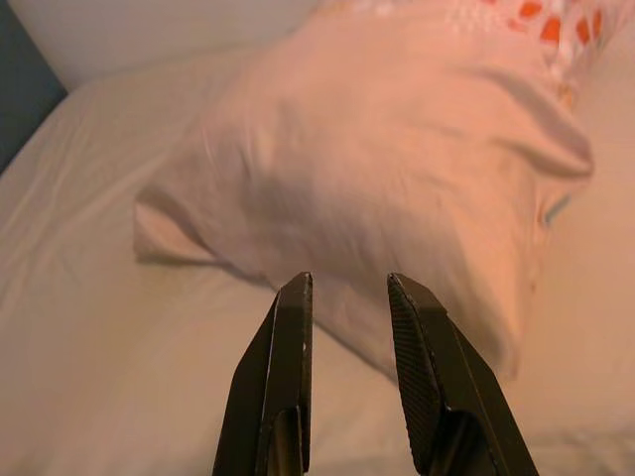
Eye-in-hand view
Taking depth into account, what's the distance between the spot at pixel column 18, row 203 and the spot at pixel column 590, row 282?
78.5 cm
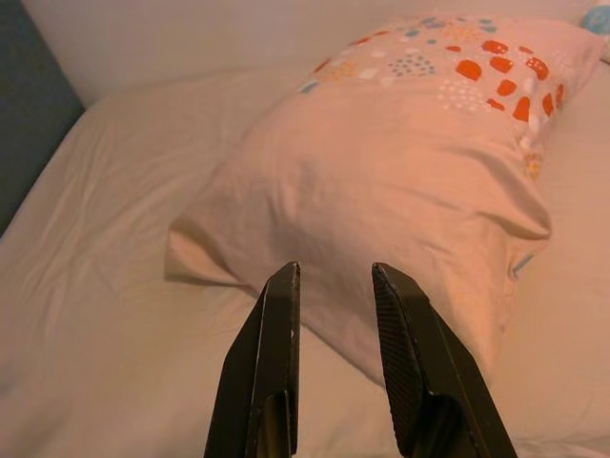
Taking depth into account, what's the distance between the spot at pixel column 461, row 364 and the spot at pixel column 564, row 311?
43.4 cm
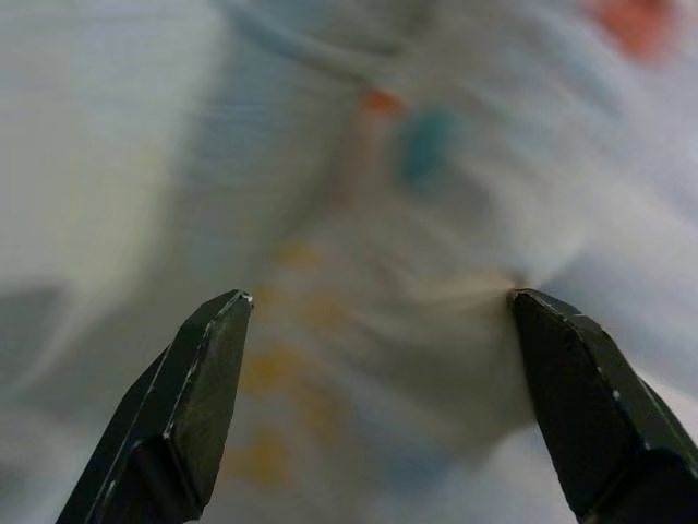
Taking depth into account, what's the distance between the spot at pixel column 552, row 307 and the spot at pixel column 331, row 430?
5.8 cm
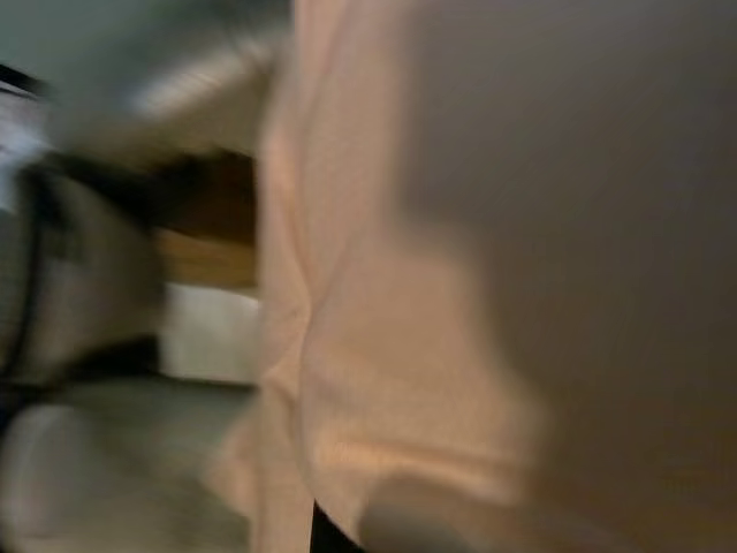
Taking depth into account, what's the distance between the spot at pixel column 416, row 211 and the spot at pixel column 509, row 303?
1.7 cm
